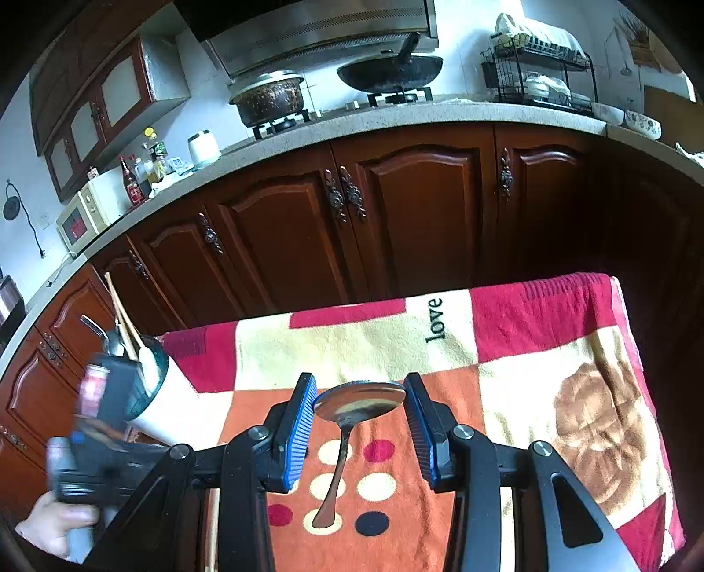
### Tell me the distance from the viewpoint to the spoon at x=359, y=401. [millimeters] Answer in a sentence.
The photo places the spoon at x=359, y=401 at a depth of 110 millimetres.

### Compare the depth of the surface at x=140, y=438 and the surface at x=218, y=169. Which is farther? Answer in a sentence.
Comparing the surface at x=140, y=438 with the surface at x=218, y=169, the object at greater depth is the surface at x=218, y=169.

### What's the spatial distance between the surface at x=263, y=174 and the surface at x=140, y=438? [millimeters] Answer in a sentence.
Between the surface at x=263, y=174 and the surface at x=140, y=438, the distance is 643 millimetres.

### Work out how far the spoon at x=359, y=401 is from the surface at x=439, y=157. [millimeters] Answer in a sentence.
Between the spoon at x=359, y=401 and the surface at x=439, y=157, the distance is 631 millimetres.

### Tell me the distance from the viewpoint to the surface at x=263, y=174. [millimeters] Answer in a sentence.
In this image, the depth of the surface at x=263, y=174 is roughly 599 millimetres.

### What distance is the surface at x=514, y=249 from the camera at? [millimeters] Answer in a sentence.
Looking through the camera, the surface at x=514, y=249 is about 690 millimetres away.

### please estimate depth for the surface at x=501, y=255
[millimeters] Answer in a sentence.
The distance from the camera to the surface at x=501, y=255 is 711 millimetres.

### distance from camera to the surface at x=370, y=170? [millimeters] Answer in a sentence.
The surface at x=370, y=170 appears at a camera distance of 588 millimetres.

